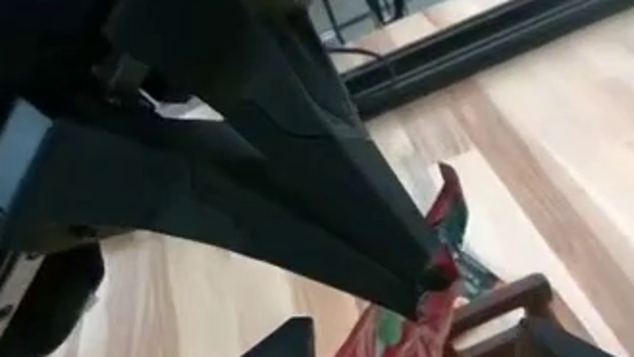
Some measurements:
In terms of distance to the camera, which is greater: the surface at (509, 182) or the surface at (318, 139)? The surface at (509, 182).
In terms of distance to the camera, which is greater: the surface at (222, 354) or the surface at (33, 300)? The surface at (222, 354).
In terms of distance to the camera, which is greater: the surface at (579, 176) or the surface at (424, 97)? The surface at (424, 97).
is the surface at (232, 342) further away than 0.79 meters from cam No.
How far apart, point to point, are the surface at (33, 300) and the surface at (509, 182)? 0.363 meters.
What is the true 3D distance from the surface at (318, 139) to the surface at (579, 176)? 0.369 meters.
